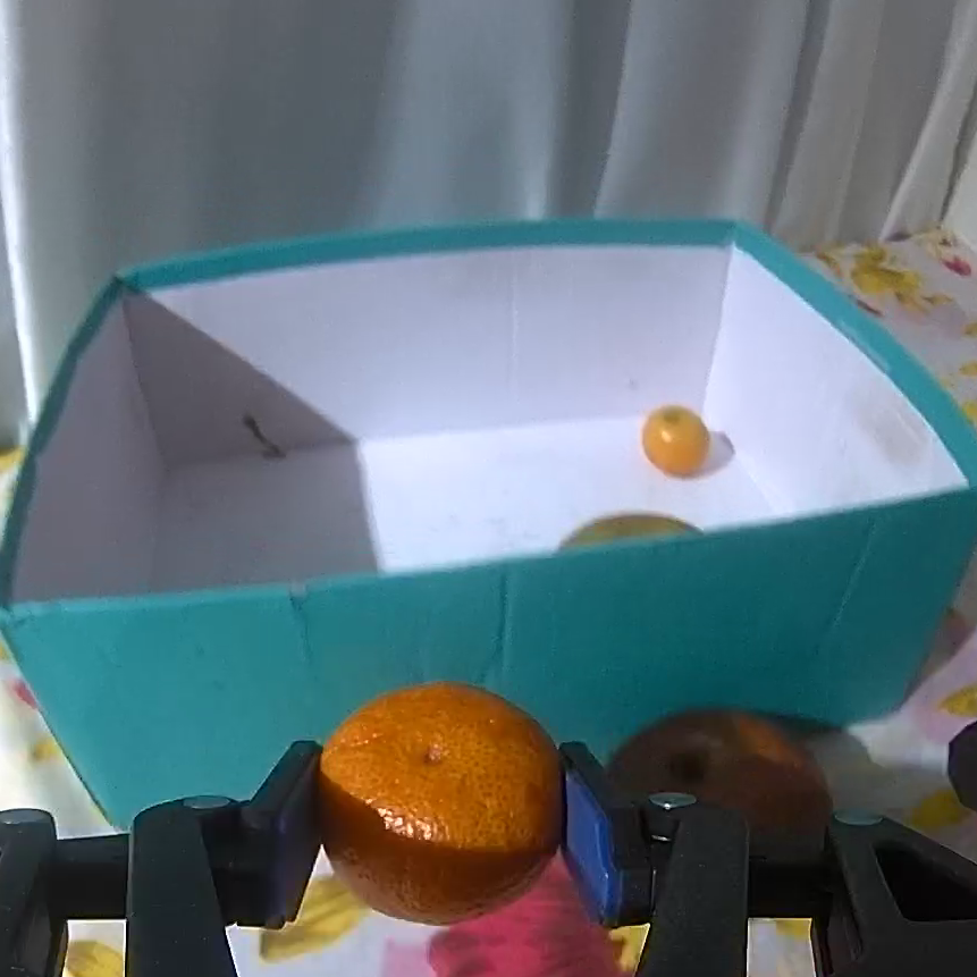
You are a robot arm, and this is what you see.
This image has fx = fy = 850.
Does the mandarin at pixel (439, 799) have a width larger than 20 mm? Answer yes or no. -> yes
Who's closer to the camera, the box at pixel (489, 648) or the curtain at pixel (204, 92)? -> the box
What is the Euclidean distance between the curtain at pixel (204, 92) and the box at pixel (489, 648)? -> around 307 mm
